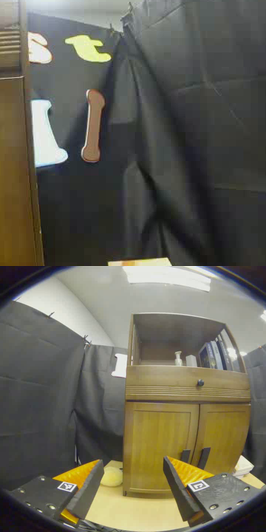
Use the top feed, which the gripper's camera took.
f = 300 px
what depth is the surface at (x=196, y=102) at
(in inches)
39.4 inches.
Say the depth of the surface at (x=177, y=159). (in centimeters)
Depth: 111.5 centimeters.
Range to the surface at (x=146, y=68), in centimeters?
135.5 centimeters from the camera.
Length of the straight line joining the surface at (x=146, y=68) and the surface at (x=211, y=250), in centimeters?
Roughly 93.5 centimeters.
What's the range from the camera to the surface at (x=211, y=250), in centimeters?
Roughly 87.2 centimeters.
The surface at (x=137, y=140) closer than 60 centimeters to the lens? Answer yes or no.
no
